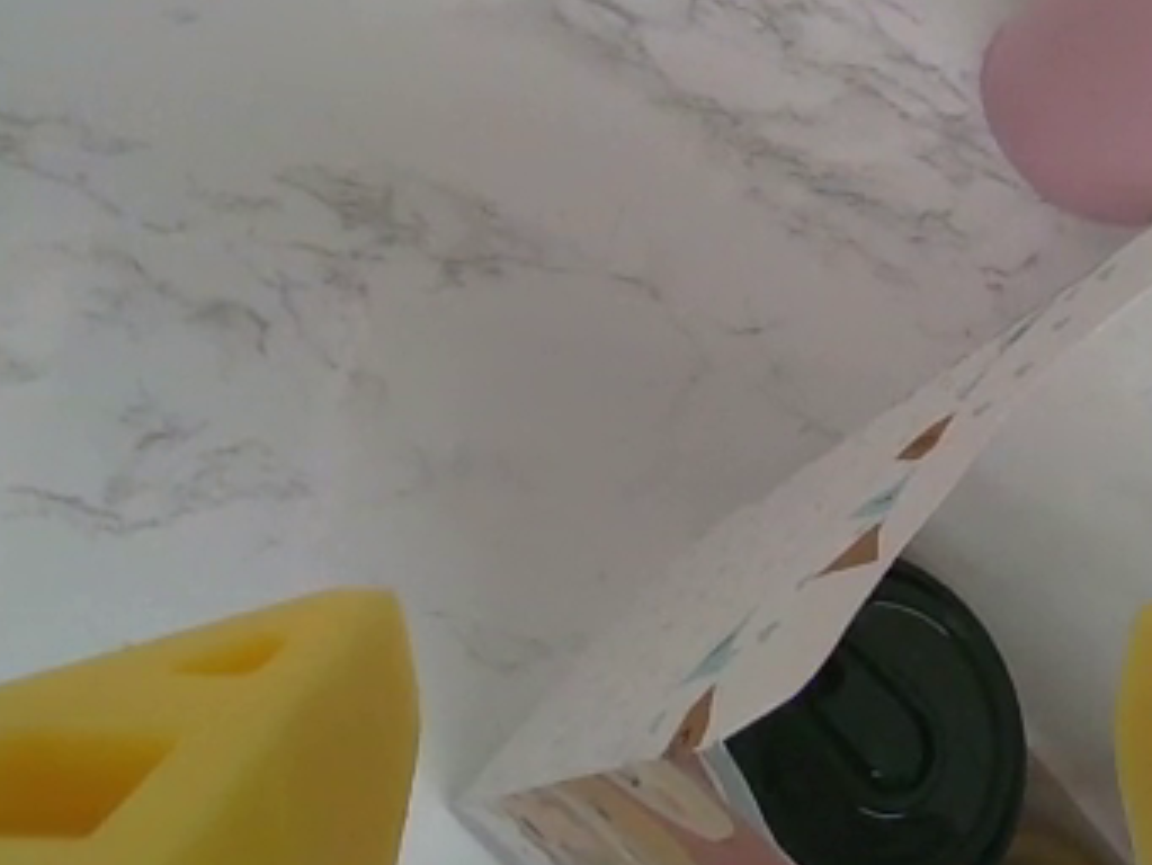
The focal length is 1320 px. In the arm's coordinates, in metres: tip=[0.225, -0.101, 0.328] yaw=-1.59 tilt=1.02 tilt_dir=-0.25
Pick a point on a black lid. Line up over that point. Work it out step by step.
Black lid: at (886, 775)
Where the gripper would land: (371, 842)
Error right in the image ≈ 0.099 m
Error up in the image ≈ 0.013 m
Image right, in the arm's axes = (cos(yaw), sin(yaw)) = (cos(-1.59), sin(-1.59)) = (-0.019, -1.000)
Image up, in the arm's axes = (-sin(yaw), cos(yaw)) = (1.000, -0.019)
Move = error right × image right + error up × image up = 0.099 × (-0.019, -1.000) + 0.013 × (1.000, -0.019) = (0.011, -0.099) m
Target = tip + move = (0.225, -0.101) + (0.011, -0.099) = (0.236, -0.200) m
Length of the move = √(0.011² + (-0.099)²) = 0.100 m
Already lined up (within 0.02 m)? 0.100 ≥ 0.02, so no
